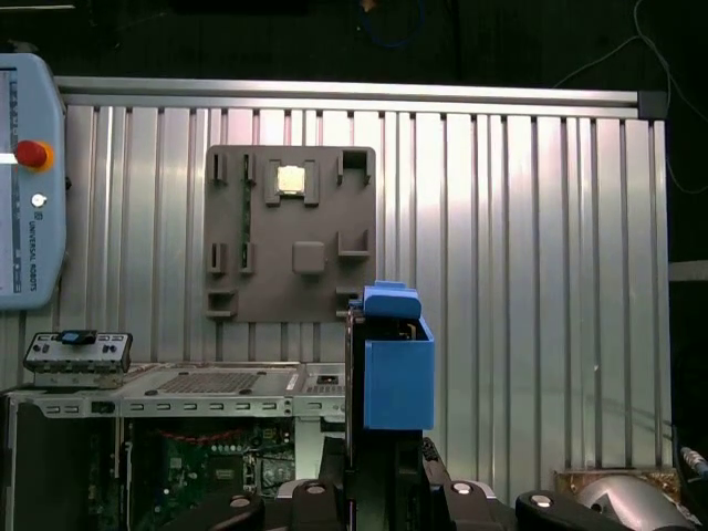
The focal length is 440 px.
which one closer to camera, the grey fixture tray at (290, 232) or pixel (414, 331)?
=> Pixel (414, 331) is nearer.
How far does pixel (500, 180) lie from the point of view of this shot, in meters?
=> About 0.56 meters from the camera.
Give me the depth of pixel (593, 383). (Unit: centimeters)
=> Estimated at 55 centimeters.
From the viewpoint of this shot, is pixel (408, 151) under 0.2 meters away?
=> No.
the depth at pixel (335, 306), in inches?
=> 21 inches or so.
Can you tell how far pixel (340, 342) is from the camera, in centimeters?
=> Roughly 54 centimeters.
